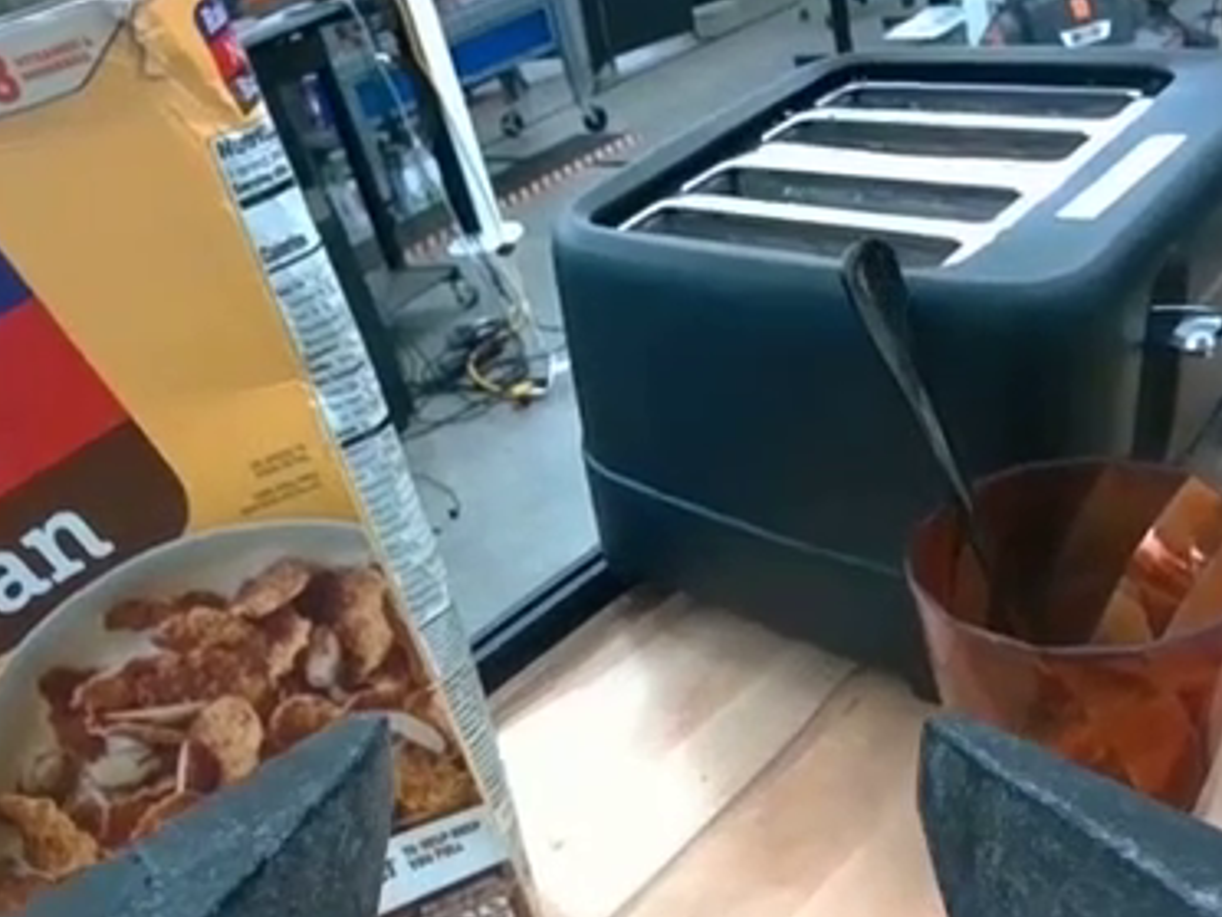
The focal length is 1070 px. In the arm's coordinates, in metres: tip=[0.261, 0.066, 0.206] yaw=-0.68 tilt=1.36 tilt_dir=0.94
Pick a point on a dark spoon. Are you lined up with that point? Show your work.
Dark spoon: pixel (898, 363)
Spot straight below the gripper: below the picture
Gap right in the picture ≈ 0.075 m
Gap up in the picture ≈ 0.209 m
Picture right, in the arm's axes = (cos(yaw), sin(yaw)) = (cos(-0.68), sin(-0.68)) = (0.778, -0.629)
Picture up, in the arm's axes = (-sin(yaw), cos(yaw)) = (0.629, 0.778)
Move = gap right × picture right + gap up × picture up = 0.075 × (0.778, -0.629) + 0.209 × (0.629, 0.778) = (0.190, 0.115) m
Goal = tip + move = (0.261, 0.066) + (0.190, 0.115) = (0.451, 0.181) m
Distance to move = √(0.190² + 0.115²) = 0.222 m
Lined up (within 0.02 m)? 0.222 ≥ 0.02, so no
